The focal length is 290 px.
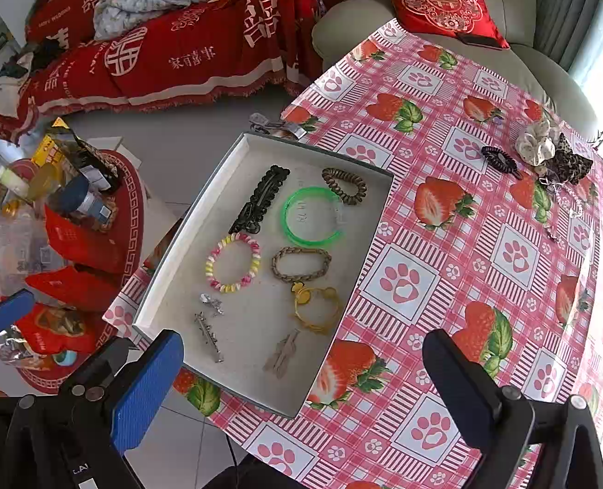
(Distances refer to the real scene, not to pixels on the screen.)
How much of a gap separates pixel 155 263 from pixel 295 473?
0.301m

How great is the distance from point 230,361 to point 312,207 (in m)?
0.204

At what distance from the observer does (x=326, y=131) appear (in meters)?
0.400

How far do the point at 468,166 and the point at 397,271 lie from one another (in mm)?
202

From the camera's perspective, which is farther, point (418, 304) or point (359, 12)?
point (359, 12)

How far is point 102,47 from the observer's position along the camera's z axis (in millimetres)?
915

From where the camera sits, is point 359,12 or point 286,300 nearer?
point 286,300

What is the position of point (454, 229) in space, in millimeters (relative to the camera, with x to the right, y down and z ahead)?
(193, -20, 323)

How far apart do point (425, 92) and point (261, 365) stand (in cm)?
50.0

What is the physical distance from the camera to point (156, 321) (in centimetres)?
31.1

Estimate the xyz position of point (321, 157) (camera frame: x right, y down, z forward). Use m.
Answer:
(0.025, -0.111, 0.351)

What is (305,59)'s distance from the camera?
2.843 feet

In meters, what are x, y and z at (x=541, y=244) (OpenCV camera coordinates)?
(0.347, -0.003, 0.303)

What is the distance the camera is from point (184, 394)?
0.904 ft

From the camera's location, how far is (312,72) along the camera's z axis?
907 millimetres

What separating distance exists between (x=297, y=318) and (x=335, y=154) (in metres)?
0.201

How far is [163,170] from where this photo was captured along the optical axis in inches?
43.14

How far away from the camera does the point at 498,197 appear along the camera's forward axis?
1.099 feet

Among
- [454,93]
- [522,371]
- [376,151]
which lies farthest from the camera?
[454,93]

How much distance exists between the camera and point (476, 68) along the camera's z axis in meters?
0.446

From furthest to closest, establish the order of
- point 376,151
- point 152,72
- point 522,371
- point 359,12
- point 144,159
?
point 144,159, point 152,72, point 359,12, point 376,151, point 522,371

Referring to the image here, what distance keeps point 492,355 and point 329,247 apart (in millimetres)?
239
